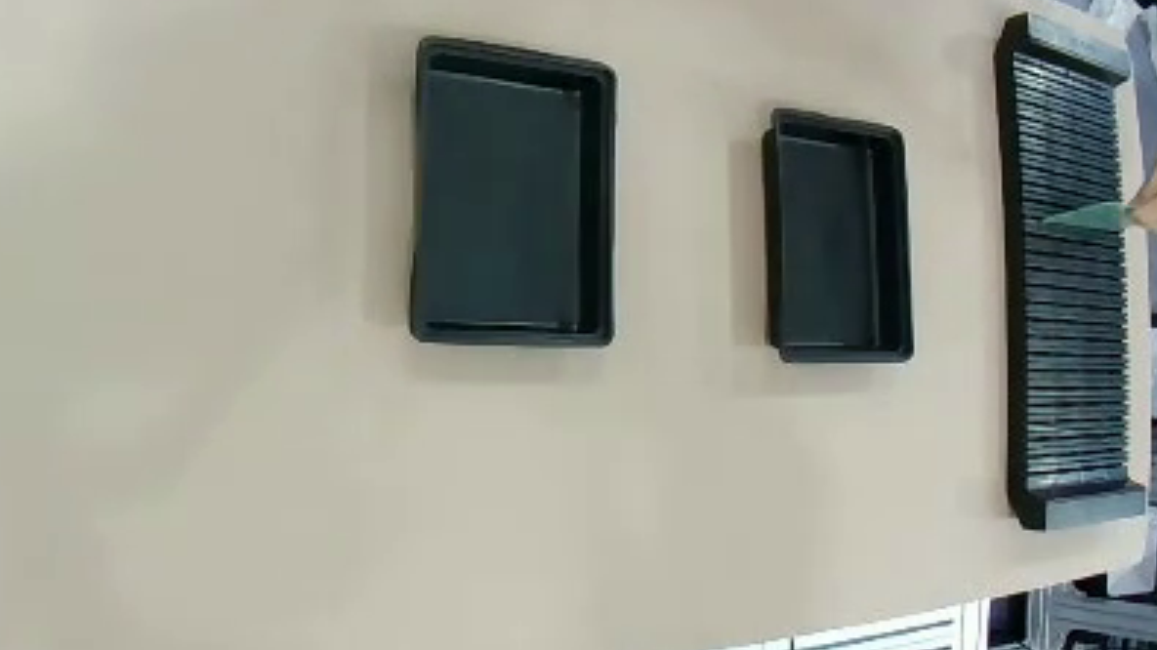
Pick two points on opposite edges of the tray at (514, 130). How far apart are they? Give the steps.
Real size ≈ 12.9 cm
Edge pixels: (418, 191), (612, 194)
Size in the image = sqrt((612 - 418)^2 + (194 - 191)^2) = 194 px
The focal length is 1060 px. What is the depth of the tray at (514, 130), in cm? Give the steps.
Distance from the camera = focal length * real size / size in the image = 1060 * 12.9 / 194 = 70.5 cm
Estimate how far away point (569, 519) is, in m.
0.705
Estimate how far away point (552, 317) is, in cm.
69.3
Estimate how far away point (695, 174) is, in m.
0.748
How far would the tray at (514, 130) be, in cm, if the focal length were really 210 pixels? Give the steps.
Distance from the camera = focal length * real size / size in the image = 210 * 12.9 / 194 = 14.0 cm
